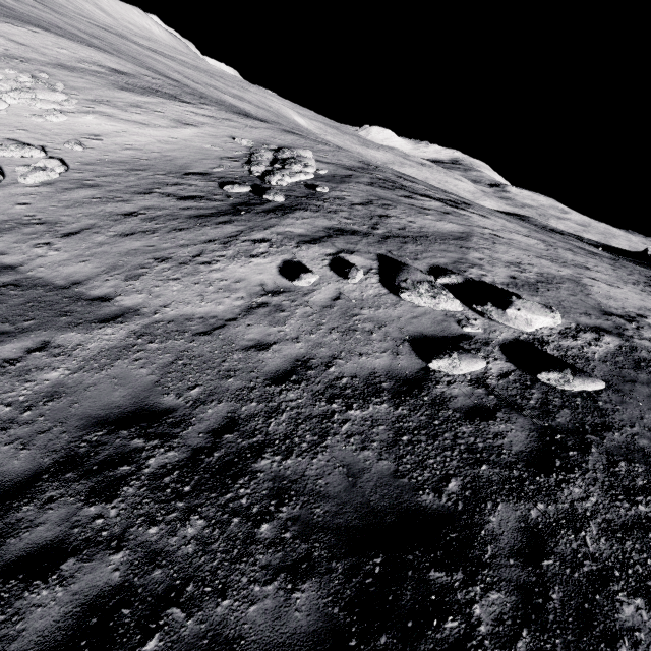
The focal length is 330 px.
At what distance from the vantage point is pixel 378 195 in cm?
1463

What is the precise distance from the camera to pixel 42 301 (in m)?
7.50

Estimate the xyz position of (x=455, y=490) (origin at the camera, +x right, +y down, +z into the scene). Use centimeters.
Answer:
(173, 220, 434)

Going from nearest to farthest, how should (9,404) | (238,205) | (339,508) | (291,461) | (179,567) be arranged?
1. (179,567)
2. (339,508)
3. (291,461)
4. (9,404)
5. (238,205)

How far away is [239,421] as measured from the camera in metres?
5.16

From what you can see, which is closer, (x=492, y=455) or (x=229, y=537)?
(x=229, y=537)

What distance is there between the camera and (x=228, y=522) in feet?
12.9

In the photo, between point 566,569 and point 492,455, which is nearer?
point 566,569

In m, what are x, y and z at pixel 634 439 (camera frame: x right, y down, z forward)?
(4.91, 1.82, 5.18)

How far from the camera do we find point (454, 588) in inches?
136

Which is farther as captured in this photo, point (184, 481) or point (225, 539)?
point (184, 481)

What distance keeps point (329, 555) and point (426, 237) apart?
10.5 meters

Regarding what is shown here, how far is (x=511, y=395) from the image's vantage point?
590 centimetres

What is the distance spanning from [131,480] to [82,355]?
317cm

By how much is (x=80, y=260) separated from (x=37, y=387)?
15.8 ft

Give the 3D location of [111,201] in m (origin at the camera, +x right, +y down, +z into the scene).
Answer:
(-7.69, -4.44, 11.69)

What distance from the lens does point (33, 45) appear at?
23969 millimetres

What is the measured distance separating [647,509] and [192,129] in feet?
79.9

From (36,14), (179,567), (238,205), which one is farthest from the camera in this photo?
(36,14)

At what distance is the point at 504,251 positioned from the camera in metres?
12.1

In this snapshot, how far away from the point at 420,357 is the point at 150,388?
5.03 metres

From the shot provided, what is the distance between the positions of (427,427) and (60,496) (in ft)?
16.8

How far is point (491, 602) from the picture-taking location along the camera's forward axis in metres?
3.38
